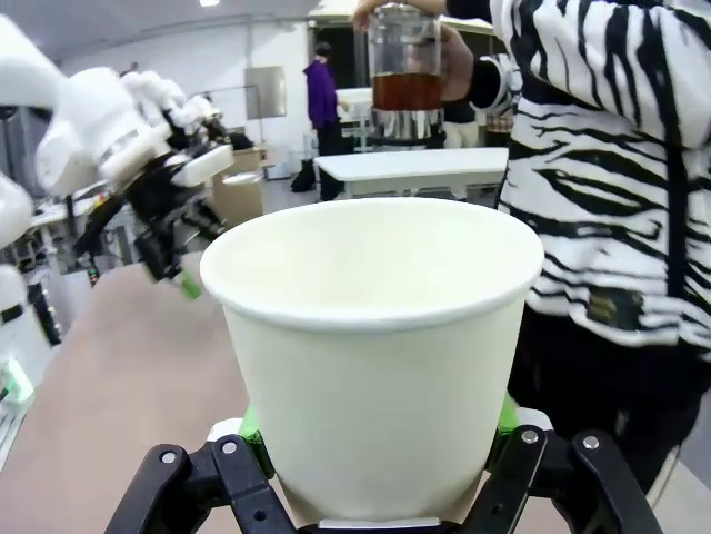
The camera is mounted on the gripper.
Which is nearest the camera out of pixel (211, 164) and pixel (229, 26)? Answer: pixel (211, 164)
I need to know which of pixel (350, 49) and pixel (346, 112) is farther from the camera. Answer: pixel (350, 49)
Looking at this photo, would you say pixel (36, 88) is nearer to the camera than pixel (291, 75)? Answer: yep
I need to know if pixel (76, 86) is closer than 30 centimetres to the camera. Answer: nope
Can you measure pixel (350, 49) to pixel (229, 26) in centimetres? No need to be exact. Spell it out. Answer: two hundred one centimetres
